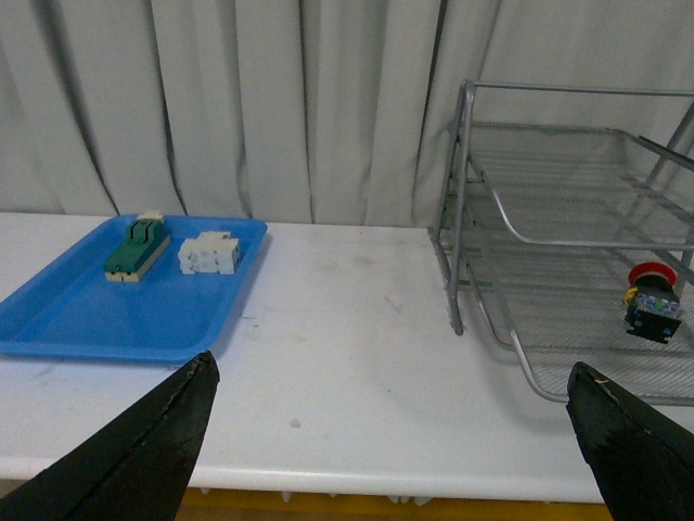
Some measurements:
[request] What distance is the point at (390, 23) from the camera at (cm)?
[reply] approximately 56.4 centimeters
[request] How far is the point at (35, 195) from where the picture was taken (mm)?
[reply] approximately 755 millimeters
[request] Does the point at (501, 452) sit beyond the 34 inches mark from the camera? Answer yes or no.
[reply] no
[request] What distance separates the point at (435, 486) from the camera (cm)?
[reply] approximately 35.1 centimeters
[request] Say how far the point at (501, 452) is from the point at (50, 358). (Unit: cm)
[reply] approximately 46.7 centimeters
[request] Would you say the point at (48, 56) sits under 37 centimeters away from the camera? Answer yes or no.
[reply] no
